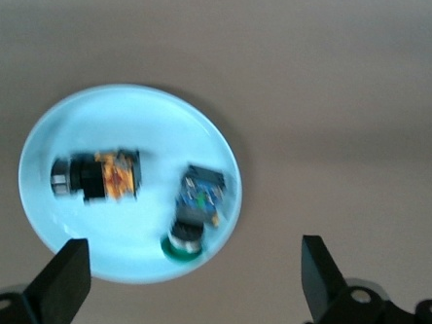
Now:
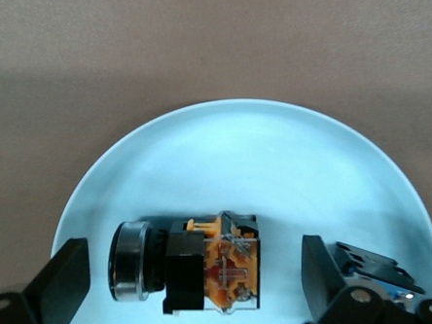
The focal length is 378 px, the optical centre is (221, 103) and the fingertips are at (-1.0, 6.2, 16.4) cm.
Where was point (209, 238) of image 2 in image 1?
[106, 165]
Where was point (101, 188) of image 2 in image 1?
[45, 136]
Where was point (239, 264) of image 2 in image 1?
[123, 178]
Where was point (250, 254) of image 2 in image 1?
[129, 173]
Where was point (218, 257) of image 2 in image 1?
[112, 174]
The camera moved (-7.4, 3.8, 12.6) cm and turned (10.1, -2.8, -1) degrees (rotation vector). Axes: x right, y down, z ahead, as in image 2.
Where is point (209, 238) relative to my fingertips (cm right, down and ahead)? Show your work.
In image 1: (106, 165)
Lens distortion: small
Corrected for the turn = (106, 165) rotated by (-10.1, 2.8, 1) degrees = (120, 233)
Parallax in x = 120 − 209 = -89 px
Pixels from centre = 120 − 221 = -101 px
Depth = (focal length × move right − pixels from centre × move ahead) ÷ parallax = (378 × (-7.4) − (-101) × 12.6) ÷ (-89) = (-2797.2 − (-1272.6)) ÷ (-89) = -1524.6 ÷ (-89) = 17.1 cm
Right of the camera = (x − centre x) × depth ÷ focal length = (209 − 221) × 17.1 ÷ 378 = -0.5 cm
Down from the camera = (y − centre y) × depth ÷ focal length = (238 − 103) × 17.1 ÷ 378 = 6.1 cm
From the fingertips = (right, down, depth) − fingertips = (-0.5, 6.1, 17.1) − (-1.0, 6.2, 16.4) = (0.5, -0.1, 0.7) cm
Would closing now pinch that exact spot? maybe
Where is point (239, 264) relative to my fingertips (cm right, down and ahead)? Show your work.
In image 1: (123, 178)
Lens distortion: small
Corrected for the turn = (123, 178) rotated by (-10.1, 2.8, 1) degrees = (136, 248)
Parallax in x = 136 − 239 = -103 px
Pixels from centre = 136 − 221 = -85 px
Depth = (focal length × move right − pixels from centre × move ahead) ÷ parallax = (378 × (-7.4) − (-85) × 12.6) ÷ (-103) = (-2797.2 − (-1071)) ÷ (-103) = -1726.2 ÷ (-103) = 16.8 cm
Right of the camera = (x − centre x) × depth ÷ focal length = (239 − 221) × 16.8 ÷ 378 = 0.8 cm
Down from the camera = (y − centre y) × depth ÷ focal length = (264 − 103) × 16.8 ÷ 378 = 7.2 cm
From the fingertips = (right, down, depth) − fingertips = (0.8, 7.2, 16.8) − (-1.0, 6.2, 16.4) = (1.8, 1.0, 0.4) cm
Would closing now pinch that exact spot? maybe
